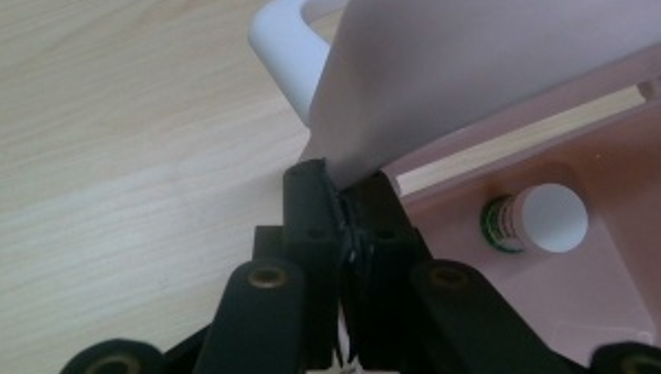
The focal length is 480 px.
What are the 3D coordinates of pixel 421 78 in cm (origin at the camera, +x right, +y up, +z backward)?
(1.4, 1.7, -7.5)

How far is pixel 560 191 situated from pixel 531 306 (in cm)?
8.7

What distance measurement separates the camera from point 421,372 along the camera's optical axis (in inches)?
2.95

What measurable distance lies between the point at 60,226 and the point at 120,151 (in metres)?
0.063

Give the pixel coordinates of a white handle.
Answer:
[292, 32]

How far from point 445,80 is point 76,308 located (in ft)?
1.006

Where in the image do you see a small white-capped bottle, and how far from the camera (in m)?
(540, 217), 0.290 m

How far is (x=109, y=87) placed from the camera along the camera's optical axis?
0.325 m

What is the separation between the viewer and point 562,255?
345mm

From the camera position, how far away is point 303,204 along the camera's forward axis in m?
0.091

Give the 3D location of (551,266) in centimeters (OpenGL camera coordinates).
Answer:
(14.9, -5.4, -34.2)

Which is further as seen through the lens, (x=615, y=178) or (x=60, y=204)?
(x=615, y=178)

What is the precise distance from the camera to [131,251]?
1.017 ft

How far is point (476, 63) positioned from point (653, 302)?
0.348 meters

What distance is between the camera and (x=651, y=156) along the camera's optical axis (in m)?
0.302

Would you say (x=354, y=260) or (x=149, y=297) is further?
(x=149, y=297)

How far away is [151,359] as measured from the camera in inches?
2.33

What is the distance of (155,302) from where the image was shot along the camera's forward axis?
30.8 cm

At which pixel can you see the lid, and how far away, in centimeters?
(536, 5), 6.5 centimeters

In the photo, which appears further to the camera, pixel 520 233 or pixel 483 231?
pixel 483 231
